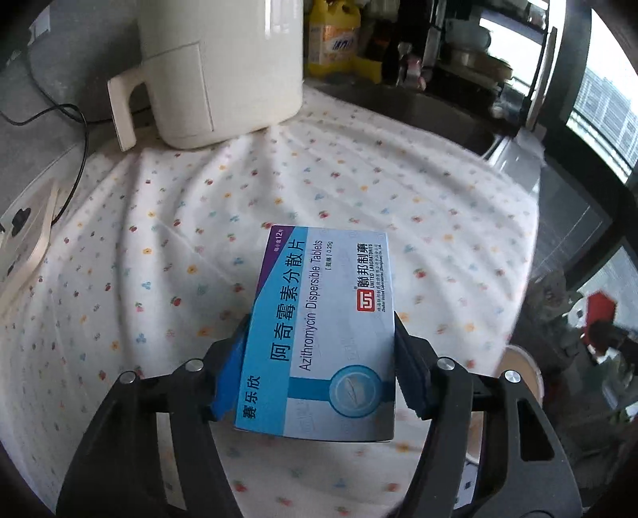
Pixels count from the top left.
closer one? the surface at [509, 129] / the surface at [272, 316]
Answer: The surface at [272, 316]
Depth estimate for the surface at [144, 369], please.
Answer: 10.8 cm
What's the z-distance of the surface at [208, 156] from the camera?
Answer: 24.1 cm
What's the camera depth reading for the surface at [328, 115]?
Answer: 30.4 cm
